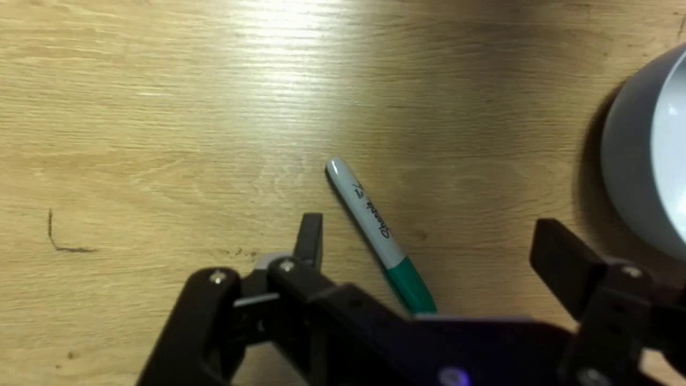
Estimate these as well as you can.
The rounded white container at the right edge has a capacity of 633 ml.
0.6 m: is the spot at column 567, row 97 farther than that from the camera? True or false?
False.
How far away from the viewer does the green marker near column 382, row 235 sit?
0.283 m.
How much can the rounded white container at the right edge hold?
It can hold 633 ml.
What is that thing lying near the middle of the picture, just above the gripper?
A green and grey Sharpie marker
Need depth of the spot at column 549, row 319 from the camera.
0.318 m.
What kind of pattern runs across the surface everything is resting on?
Wood grain
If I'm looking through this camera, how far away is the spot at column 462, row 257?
0.310 m.
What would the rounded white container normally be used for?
Holding food or drink
